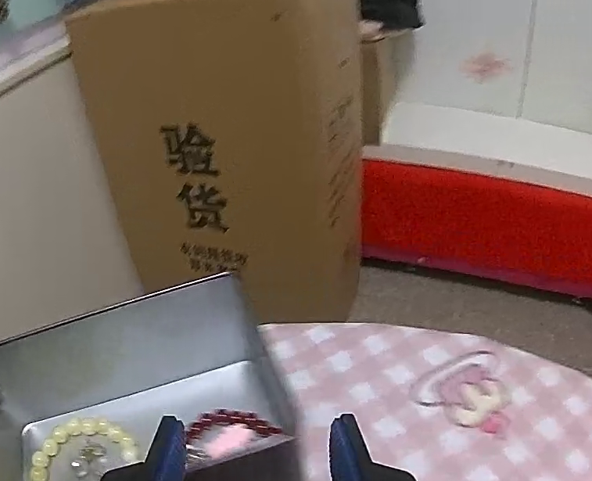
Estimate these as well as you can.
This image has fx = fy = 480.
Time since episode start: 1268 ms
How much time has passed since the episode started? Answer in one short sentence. 1268 ms have passed since the episode started.
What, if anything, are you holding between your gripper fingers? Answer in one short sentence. I don't appear to be holding anything, as my gripper fingers are apart.
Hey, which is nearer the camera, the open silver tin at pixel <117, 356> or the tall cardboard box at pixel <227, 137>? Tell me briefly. the open silver tin
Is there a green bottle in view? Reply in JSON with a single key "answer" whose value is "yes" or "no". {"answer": "no"}
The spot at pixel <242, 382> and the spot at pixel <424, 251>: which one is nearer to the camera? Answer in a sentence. I'd say the spot at pixel <242, 382>.
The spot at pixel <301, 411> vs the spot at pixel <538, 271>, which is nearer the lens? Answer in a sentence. The nearer one is the spot at pixel <301, 411>.
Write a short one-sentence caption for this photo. An open metal tin with beaded bracelets sits on a pink checked surface in front of a tall cardboard box.
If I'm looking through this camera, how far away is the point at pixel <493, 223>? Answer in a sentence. That's 111.4 cm.
